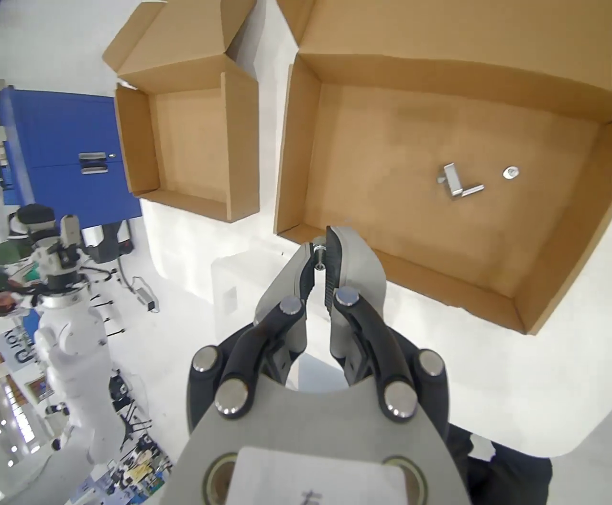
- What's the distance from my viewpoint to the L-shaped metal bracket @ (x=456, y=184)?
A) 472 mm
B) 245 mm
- B
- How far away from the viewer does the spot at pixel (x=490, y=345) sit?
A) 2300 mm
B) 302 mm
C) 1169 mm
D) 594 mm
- B
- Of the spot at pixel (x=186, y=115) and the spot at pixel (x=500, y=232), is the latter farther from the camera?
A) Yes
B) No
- B
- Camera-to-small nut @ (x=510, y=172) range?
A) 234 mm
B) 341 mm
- A
